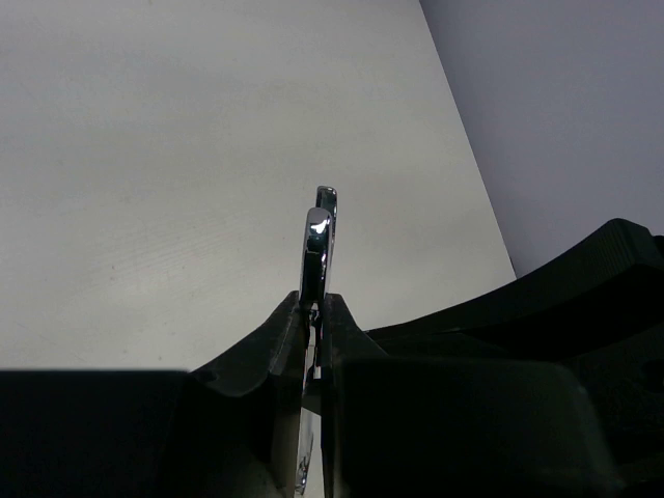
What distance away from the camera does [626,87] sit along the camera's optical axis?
557 millimetres

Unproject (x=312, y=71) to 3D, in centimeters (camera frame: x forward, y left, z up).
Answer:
(45.7, 1.7, 20.9)

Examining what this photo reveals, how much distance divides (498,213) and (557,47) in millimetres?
271

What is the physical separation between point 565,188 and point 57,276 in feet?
2.259

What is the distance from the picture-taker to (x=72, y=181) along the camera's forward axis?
0.920ft

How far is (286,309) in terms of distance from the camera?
0.403 feet

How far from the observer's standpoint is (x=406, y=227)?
51.1 centimetres

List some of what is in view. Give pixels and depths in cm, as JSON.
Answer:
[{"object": "wrench", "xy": [316, 241], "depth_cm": 12.0}]

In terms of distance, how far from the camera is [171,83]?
13.49 inches

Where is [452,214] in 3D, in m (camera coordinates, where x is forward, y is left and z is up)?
(0.587, -0.181, 0.060)

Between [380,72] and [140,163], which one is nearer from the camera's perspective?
[140,163]

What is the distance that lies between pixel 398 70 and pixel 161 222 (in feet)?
1.368

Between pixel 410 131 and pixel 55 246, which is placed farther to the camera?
pixel 410 131

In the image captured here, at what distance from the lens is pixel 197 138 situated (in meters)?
0.349

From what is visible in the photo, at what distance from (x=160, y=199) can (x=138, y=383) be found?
310 millimetres

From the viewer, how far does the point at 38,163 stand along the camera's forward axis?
0.884 feet

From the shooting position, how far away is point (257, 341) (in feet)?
0.314

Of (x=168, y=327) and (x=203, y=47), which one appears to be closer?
(x=168, y=327)
